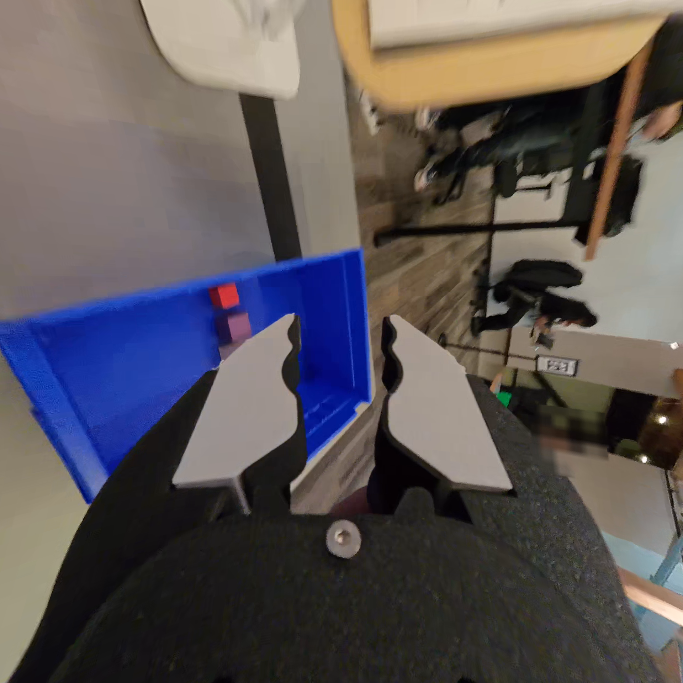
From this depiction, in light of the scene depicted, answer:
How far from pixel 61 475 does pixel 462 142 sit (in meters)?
3.11

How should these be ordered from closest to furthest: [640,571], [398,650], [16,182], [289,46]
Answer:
[398,650], [16,182], [289,46], [640,571]

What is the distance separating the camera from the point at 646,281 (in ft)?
10.61

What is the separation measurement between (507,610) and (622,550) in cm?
747.5

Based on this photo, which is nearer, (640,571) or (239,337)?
(239,337)

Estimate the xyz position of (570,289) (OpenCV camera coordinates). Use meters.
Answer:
(2.918, -0.660, 3.653)

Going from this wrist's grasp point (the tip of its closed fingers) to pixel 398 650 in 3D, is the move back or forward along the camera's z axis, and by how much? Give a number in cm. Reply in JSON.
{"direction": "back", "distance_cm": 10.5}

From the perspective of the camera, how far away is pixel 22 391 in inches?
8.18

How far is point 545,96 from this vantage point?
1799mm

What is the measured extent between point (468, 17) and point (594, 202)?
1306 mm

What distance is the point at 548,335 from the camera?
3782 millimetres

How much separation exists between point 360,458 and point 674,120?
7.954ft

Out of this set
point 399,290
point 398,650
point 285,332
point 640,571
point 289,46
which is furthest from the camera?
point 640,571

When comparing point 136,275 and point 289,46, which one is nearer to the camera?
point 136,275

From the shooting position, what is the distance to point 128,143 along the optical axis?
0.758 ft

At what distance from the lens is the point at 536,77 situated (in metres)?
0.21

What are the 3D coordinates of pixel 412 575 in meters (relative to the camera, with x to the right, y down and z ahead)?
(0.011, 0.037, 0.045)

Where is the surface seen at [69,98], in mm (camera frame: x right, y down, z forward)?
(-191, -171, 202)

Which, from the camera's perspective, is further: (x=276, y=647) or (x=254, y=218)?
(x=254, y=218)

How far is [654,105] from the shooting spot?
3.347 feet

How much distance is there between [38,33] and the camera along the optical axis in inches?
7.31

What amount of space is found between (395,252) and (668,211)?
10.269ft

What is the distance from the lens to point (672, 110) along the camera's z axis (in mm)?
1197

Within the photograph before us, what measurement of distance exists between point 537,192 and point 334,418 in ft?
13.85

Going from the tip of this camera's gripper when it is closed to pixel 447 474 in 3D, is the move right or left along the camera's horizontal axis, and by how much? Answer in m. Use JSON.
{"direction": "right", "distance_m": 0.023}

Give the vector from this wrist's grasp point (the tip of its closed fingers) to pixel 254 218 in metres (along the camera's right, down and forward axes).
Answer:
(-0.101, -0.131, 0.188)

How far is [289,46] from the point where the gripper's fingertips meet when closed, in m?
0.37
